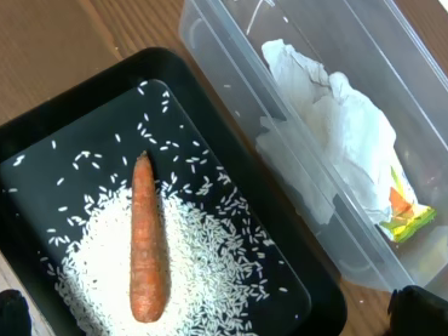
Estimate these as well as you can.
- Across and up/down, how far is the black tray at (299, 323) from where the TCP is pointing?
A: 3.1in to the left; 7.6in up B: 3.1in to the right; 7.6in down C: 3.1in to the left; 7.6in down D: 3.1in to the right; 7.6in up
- B
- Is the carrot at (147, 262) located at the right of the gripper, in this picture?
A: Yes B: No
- B
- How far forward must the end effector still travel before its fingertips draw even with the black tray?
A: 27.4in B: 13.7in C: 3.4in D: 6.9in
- D
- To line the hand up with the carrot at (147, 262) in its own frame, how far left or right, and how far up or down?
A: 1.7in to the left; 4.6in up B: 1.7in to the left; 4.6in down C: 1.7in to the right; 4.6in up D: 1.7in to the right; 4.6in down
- B
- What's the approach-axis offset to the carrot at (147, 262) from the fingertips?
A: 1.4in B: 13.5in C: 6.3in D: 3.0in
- C
